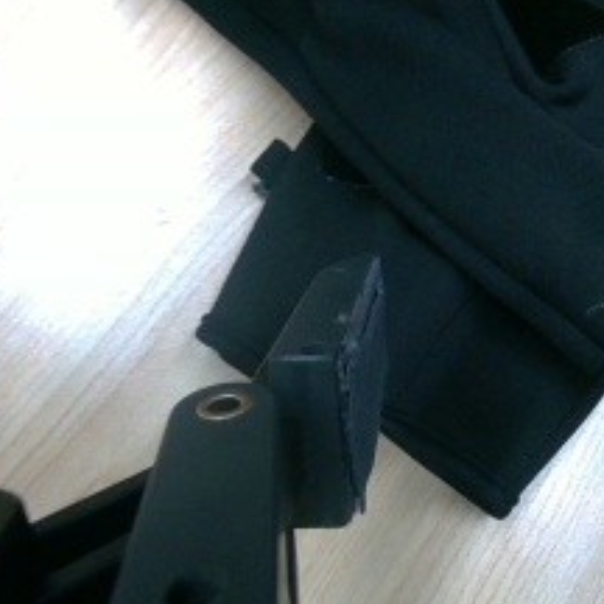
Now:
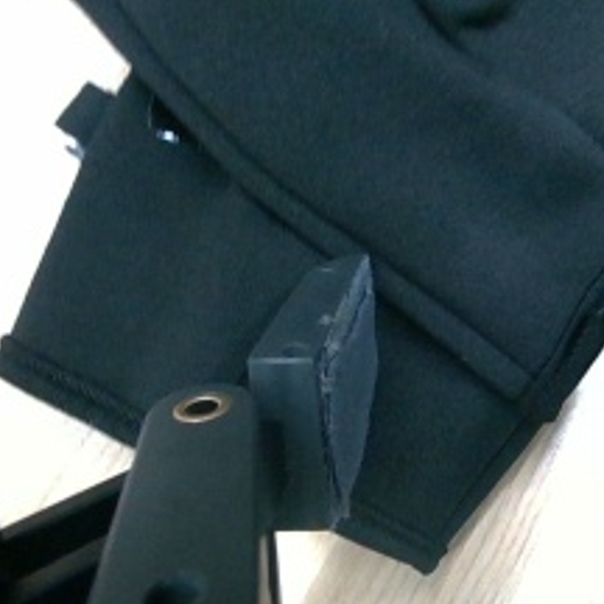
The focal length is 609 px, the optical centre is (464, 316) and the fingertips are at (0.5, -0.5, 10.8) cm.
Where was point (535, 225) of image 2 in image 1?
out of view
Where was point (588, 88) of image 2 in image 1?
out of view
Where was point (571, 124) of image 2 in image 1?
out of view
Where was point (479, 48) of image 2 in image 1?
[565, 118]
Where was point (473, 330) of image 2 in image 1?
[564, 318]
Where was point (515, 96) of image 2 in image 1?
[592, 150]
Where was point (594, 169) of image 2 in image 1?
out of view
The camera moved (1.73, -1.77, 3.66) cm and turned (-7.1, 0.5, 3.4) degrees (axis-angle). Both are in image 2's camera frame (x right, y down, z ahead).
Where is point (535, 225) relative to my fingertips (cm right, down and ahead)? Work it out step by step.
In image 1: out of view, so can't triangulate
Depth by eye ≈ 11.4 cm
Right of the camera = (x − centre x) × depth ÷ focal length = (535 − 464) × 11.4 ÷ 609 = 1.3 cm
Down from the camera = (y − centre y) × depth ÷ focal length = (225 − 316) × 11.4 ÷ 609 = -1.7 cm
Offset = (right, down, depth) − fingertips = (1.3, -1.7, 11.4) − (0.5, -0.5, 10.8) = (0.8, -1.2, 0.6) cm
Between the fingers? maybe
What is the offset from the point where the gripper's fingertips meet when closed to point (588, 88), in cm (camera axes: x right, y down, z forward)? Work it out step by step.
In image 1: out of view, so can't triangulate
Depth by eye ≈ 11.9 cm
Right of the camera = (x − centre x) × depth ÷ focal length = (588 − 464) × 11.9 ÷ 609 = 2.4 cm
Down from the camera = (y − centre y) × depth ÷ focal length = (88 − 316) × 11.9 ÷ 609 = -4.5 cm
Offset = (right, down, depth) − fingertips = (2.4, -4.5, 11.9) − (0.5, -0.5, 10.8) = (1.9, -4.0, 1.1) cm
Between the fingers? no
